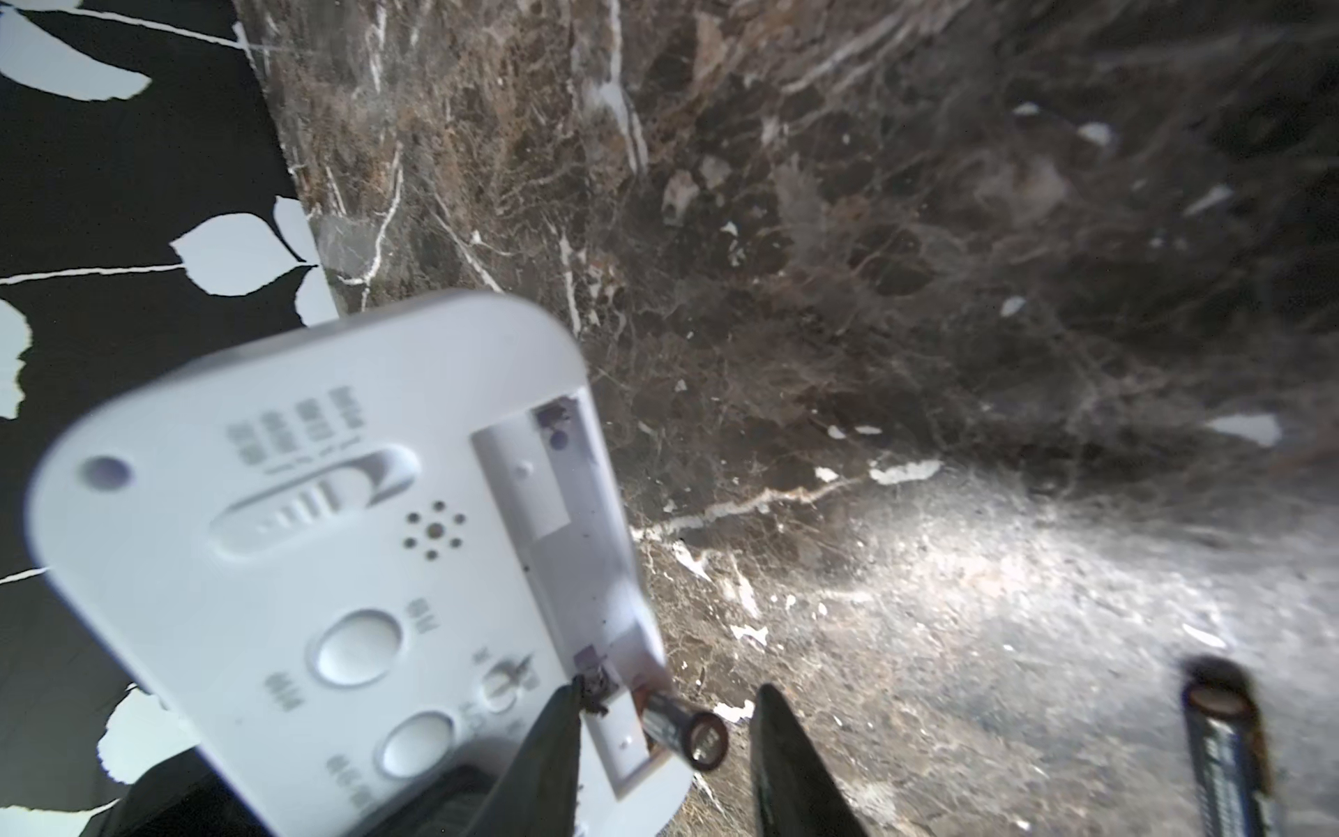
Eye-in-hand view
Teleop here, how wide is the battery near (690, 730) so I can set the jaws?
0.011 m
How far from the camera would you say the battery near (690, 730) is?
0.102 m
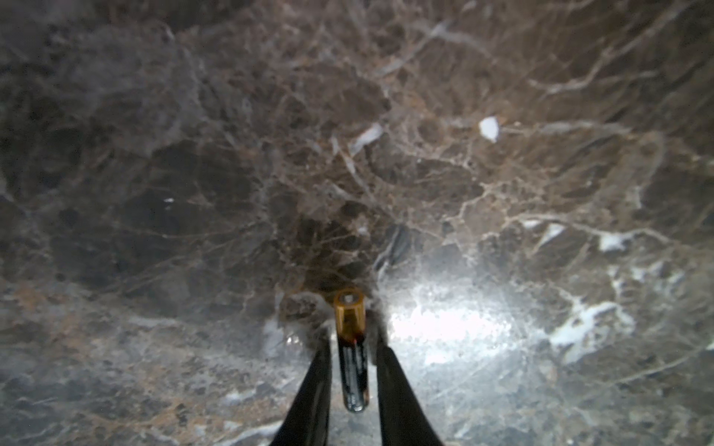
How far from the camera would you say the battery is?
0.084 m
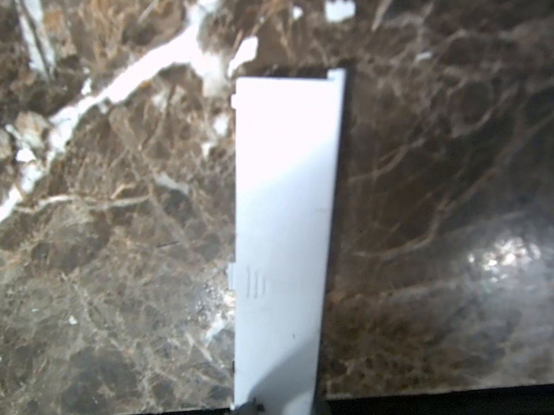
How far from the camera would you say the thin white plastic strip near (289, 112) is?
0.075 m
